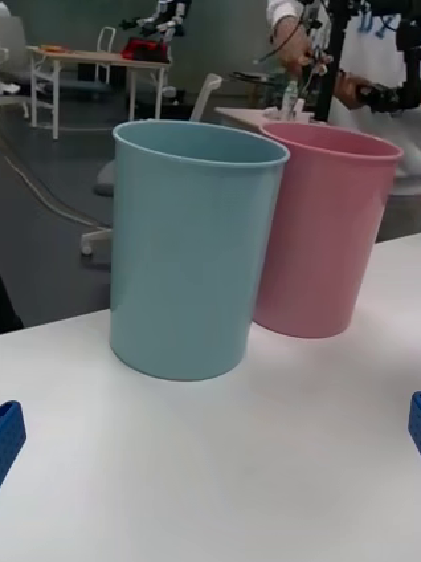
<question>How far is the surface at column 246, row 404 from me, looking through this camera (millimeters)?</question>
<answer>454</answer>
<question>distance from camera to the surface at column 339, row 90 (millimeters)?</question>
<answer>1031</answer>
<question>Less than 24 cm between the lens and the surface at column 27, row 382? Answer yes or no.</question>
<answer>No</answer>
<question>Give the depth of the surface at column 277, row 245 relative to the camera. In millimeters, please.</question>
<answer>527</answer>
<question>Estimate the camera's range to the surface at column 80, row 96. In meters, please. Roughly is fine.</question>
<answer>4.93</answer>
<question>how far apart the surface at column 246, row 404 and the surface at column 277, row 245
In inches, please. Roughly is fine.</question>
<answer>6</answer>
